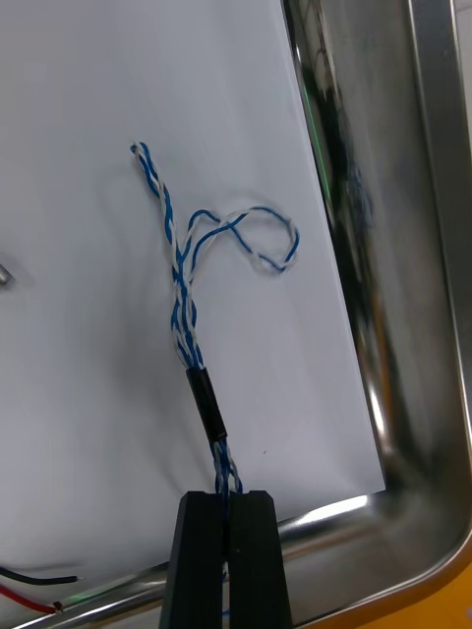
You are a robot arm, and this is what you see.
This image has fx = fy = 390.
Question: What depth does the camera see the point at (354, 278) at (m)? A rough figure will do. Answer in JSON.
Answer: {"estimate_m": 0.13}

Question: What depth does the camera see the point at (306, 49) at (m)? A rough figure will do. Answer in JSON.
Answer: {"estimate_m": 0.11}

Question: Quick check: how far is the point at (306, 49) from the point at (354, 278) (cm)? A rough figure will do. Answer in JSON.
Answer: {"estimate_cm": 7}

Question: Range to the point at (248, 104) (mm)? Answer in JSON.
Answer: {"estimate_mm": 113}

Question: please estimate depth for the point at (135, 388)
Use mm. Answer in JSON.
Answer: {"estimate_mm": 130}

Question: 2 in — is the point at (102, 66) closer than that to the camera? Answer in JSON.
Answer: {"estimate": false}

